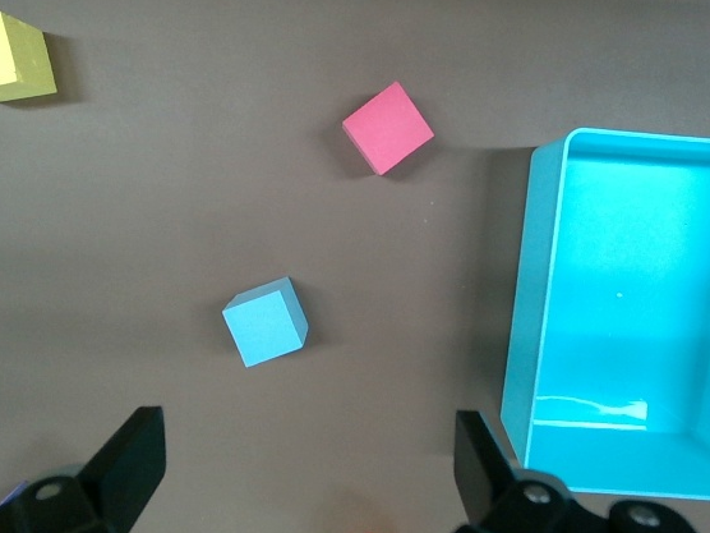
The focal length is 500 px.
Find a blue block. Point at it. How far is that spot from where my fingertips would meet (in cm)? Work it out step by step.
Where the fingertips would meet: pixel (314, 421), depth ≈ 16.4 cm
Blue block: pixel (264, 318), depth ≈ 45.8 cm
Ahead = object depth − fingertip depth = 45.8 − 16.4 = 29.4 cm
Right of the fingertips ≈ -6.5 cm
Down from the fingertips ≈ 1.2 cm
Total distance = √(ahead² + right² + down²) = √(29.4² + (-6.5)² + 1.2²) = 30.1 cm
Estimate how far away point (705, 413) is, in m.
0.525
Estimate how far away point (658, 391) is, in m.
0.535
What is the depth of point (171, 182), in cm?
50.3
